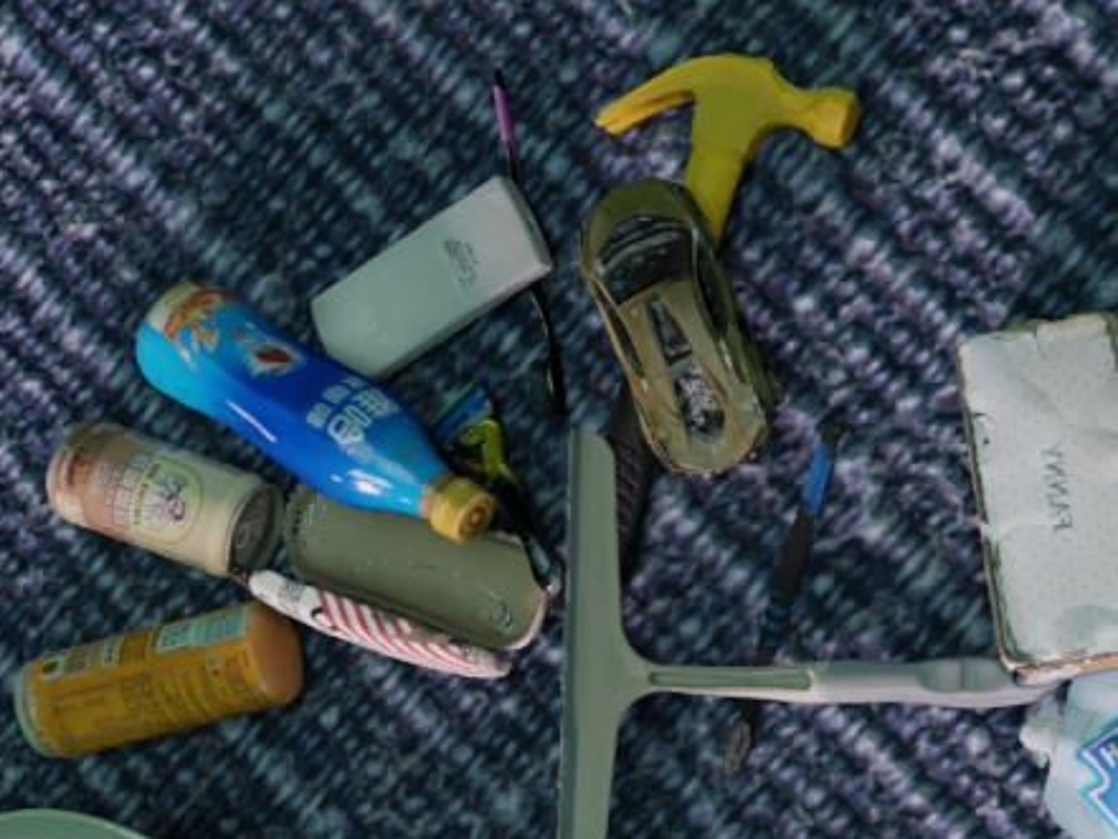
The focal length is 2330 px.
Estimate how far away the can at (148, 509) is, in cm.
124.3
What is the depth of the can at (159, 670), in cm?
124.1
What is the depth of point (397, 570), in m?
1.162
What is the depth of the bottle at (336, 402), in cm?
120.3
